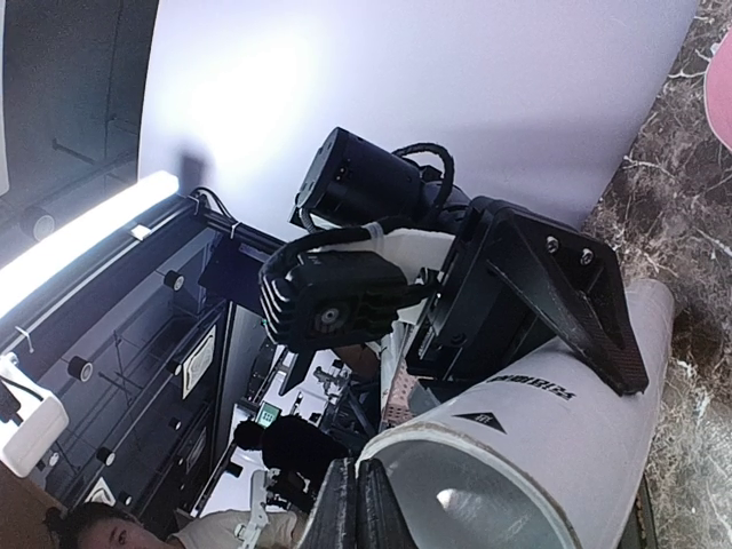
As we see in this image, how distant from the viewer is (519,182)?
64.7cm

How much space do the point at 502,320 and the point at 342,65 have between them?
598mm

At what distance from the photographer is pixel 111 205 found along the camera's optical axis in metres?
0.600

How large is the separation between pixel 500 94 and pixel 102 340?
12.858 ft

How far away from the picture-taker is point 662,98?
433 mm

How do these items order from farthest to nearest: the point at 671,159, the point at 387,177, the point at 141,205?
the point at 141,205 > the point at 671,159 > the point at 387,177

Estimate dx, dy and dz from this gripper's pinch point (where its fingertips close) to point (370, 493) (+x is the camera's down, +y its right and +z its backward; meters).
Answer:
(-0.006, 0.003, 0.019)

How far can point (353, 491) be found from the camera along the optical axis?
7.9cm

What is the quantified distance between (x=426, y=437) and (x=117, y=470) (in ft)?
16.066

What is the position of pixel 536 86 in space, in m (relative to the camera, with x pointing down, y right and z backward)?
(-0.314, 0.302, -0.552)

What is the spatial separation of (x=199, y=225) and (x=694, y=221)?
910 mm

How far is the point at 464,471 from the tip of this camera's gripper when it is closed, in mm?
31

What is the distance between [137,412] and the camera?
383.0 cm

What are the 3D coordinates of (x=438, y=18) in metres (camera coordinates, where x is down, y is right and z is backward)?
(-0.420, 0.137, -0.539)

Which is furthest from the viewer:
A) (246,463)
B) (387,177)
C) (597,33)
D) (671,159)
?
(246,463)

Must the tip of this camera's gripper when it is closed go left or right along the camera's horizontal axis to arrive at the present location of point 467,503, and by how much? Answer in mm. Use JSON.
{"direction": "right", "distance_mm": 33}

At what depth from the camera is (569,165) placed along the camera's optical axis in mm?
601

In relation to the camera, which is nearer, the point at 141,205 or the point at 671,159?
the point at 671,159

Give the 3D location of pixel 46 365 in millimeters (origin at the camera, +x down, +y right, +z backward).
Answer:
(757, -2597, -2533)

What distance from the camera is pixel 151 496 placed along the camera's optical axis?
390.1cm

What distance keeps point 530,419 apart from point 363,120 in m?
0.661

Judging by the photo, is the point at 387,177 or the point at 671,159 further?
the point at 671,159

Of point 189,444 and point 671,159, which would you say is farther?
point 189,444

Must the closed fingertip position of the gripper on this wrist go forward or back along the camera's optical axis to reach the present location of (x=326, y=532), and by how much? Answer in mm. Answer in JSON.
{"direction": "back", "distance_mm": 32}

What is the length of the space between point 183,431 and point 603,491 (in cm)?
536.9

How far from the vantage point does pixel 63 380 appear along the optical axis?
9.165ft

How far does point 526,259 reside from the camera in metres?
0.131
